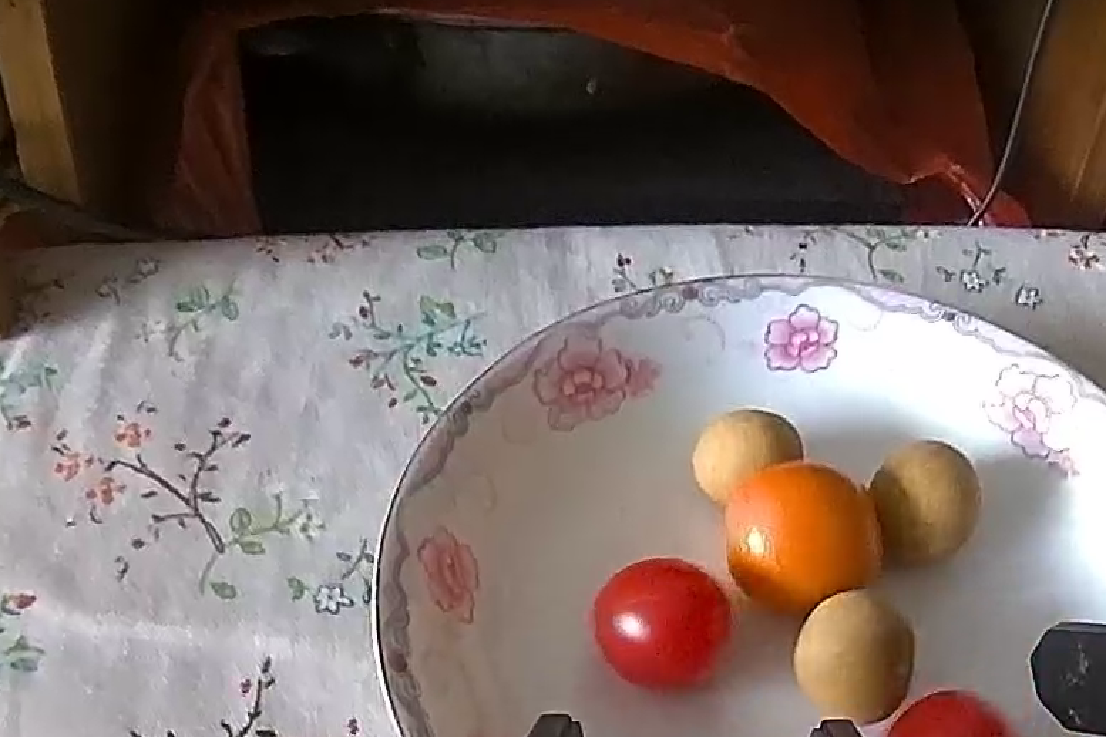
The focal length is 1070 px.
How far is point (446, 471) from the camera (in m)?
0.231
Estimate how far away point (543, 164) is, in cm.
40.5
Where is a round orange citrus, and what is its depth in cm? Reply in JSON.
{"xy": [796, 522], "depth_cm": 22.5}
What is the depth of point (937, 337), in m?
0.275
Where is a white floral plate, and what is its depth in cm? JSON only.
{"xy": [551, 478], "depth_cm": 25.0}
